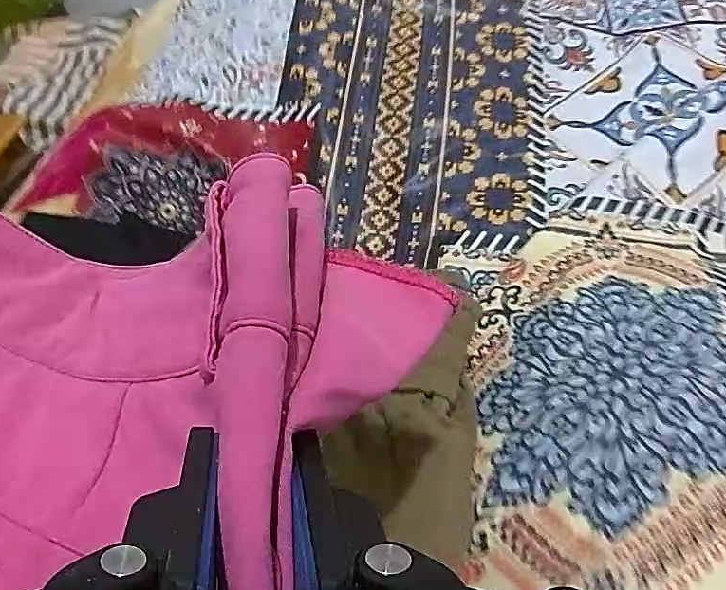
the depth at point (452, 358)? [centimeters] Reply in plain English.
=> Depth: 23.5 centimetres.
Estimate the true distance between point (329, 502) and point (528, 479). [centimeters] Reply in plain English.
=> 14.0 centimetres
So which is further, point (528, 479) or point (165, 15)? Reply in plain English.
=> I'd go with point (165, 15).
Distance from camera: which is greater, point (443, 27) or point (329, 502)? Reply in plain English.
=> That's point (443, 27).
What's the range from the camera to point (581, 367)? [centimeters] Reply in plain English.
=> It's roughly 23.6 centimetres from the lens.
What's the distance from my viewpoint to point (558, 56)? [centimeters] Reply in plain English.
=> Roughly 40.7 centimetres.
